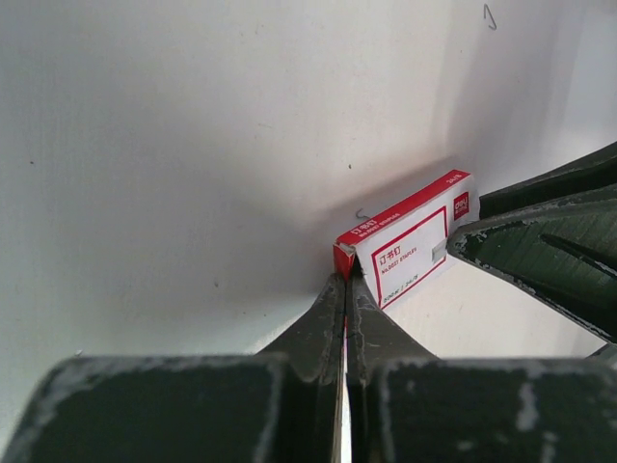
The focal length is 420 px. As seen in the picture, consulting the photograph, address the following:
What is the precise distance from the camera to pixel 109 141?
0.328ft

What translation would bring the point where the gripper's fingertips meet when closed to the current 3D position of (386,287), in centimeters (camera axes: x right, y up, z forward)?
(1.4, -0.2, -0.1)

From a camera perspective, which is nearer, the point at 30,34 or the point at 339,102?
the point at 30,34

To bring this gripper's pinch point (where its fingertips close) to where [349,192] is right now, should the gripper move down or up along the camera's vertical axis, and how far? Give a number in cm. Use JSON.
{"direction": "up", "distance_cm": 3.2}

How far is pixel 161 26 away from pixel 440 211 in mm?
108

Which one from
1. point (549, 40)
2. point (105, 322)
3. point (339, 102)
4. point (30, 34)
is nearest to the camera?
point (30, 34)

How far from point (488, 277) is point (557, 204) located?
0.09 meters

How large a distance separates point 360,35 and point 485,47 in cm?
7.0

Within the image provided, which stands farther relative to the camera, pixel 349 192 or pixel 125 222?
pixel 349 192

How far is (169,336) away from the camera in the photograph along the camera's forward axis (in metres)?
0.12

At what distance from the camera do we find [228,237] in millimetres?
123

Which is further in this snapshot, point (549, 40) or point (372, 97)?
point (549, 40)

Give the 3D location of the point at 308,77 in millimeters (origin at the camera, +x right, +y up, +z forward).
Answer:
(0, 46, 125)

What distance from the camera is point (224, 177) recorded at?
0.12m

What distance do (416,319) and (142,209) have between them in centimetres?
13.0

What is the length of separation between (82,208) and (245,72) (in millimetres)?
53

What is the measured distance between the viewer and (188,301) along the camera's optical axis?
0.12 metres

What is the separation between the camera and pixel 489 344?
239 mm

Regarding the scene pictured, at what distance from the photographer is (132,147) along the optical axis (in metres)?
0.10

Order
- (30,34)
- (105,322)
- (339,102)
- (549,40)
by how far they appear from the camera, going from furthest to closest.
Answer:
(549,40) > (339,102) > (105,322) > (30,34)

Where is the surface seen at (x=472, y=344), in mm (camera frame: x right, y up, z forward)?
(93, -64, 226)

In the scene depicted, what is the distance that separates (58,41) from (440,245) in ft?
0.43

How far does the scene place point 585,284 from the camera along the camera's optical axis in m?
0.15

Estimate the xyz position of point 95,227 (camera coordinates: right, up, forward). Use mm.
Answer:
(-50, 1, 103)

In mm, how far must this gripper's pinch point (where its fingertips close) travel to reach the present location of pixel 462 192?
60

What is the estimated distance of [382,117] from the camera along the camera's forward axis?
145 millimetres

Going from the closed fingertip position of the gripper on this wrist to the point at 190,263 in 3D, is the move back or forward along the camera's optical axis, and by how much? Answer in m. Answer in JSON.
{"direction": "back", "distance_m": 0.030}
